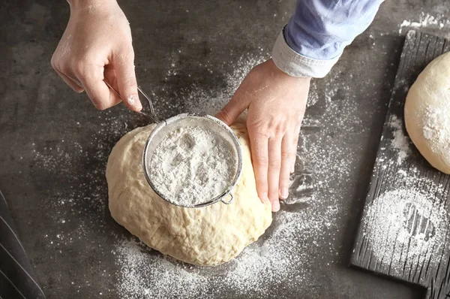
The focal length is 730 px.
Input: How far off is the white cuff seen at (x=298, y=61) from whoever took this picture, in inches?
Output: I'd say 31.9 in.
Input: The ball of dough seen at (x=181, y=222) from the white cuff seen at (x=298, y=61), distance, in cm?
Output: 22.7 cm
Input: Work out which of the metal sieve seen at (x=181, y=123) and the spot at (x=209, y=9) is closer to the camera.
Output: The metal sieve seen at (x=181, y=123).
